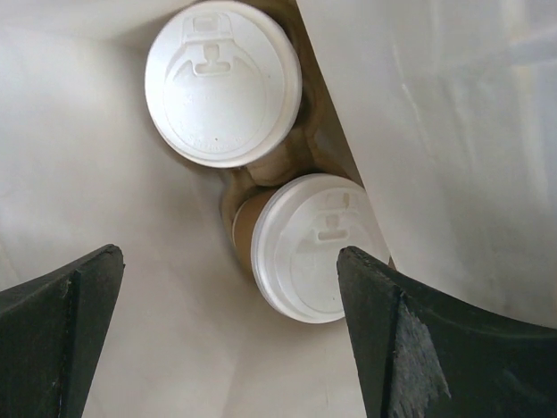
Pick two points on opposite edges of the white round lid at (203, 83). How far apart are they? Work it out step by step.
True size ≈ 8.3 cm
Edge pixels: (145, 83), (301, 83)
Size in the image = 301 − 145 = 156 px
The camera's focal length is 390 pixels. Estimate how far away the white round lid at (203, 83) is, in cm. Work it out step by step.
Distance from the camera = focal length × true size ÷ size in the image = 390 × 8.3 ÷ 156 = 20.8 cm
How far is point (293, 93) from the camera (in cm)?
20.4
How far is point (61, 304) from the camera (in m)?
0.101
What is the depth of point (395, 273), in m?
0.110
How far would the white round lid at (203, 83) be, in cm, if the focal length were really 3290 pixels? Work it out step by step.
Distance from the camera = focal length × true size ÷ size in the image = 3290 × 8.3 ÷ 156 = 175.0 cm
